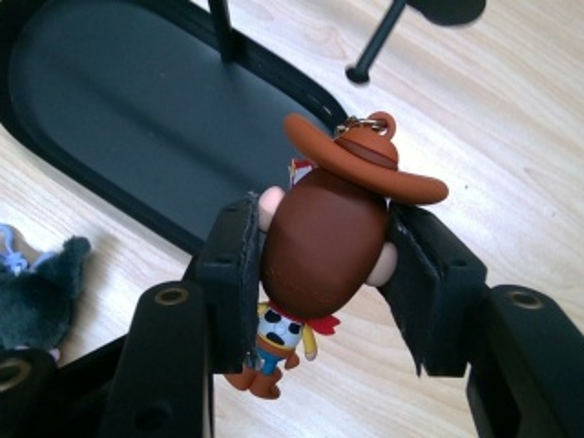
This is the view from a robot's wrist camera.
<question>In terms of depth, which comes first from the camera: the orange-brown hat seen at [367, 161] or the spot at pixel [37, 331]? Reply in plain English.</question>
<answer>I'd say the orange-brown hat seen at [367, 161].</answer>
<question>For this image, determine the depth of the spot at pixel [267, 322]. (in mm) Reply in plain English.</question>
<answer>Roughly 105mm.</answer>
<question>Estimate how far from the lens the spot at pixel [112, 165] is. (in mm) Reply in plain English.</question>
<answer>The depth is 304mm.</answer>
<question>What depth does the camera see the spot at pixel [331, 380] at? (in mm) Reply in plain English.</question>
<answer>Roughly 305mm from the viewpoint.</answer>
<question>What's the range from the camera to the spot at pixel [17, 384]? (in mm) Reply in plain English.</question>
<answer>Maybe 52mm.</answer>
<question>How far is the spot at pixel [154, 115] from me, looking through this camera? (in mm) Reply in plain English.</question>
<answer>Estimated at 306mm.</answer>
